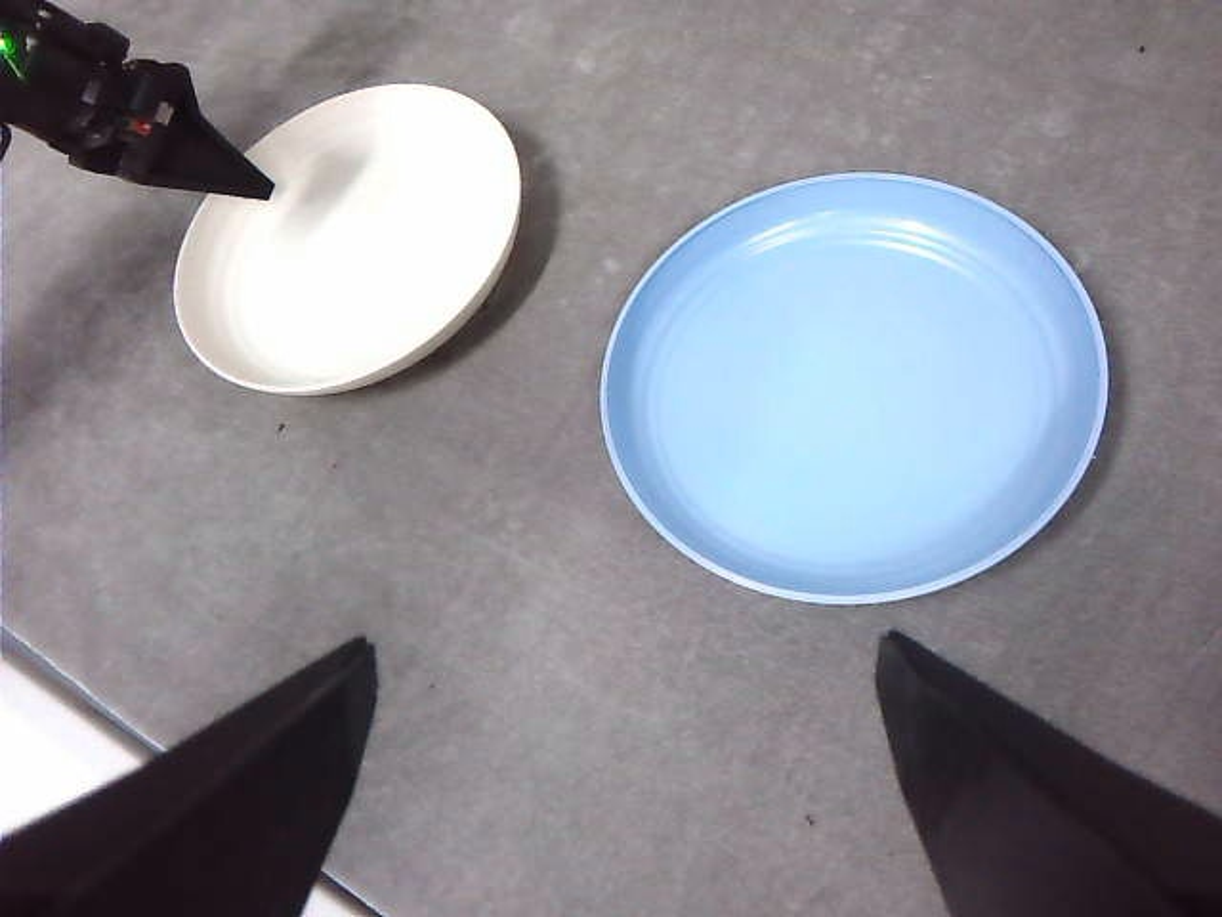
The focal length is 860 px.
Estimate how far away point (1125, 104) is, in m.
0.402
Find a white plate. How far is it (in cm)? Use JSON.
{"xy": [312, 291], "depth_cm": 46.8}
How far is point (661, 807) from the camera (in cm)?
32.3
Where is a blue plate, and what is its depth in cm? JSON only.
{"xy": [854, 373], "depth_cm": 37.4}
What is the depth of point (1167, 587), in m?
0.313
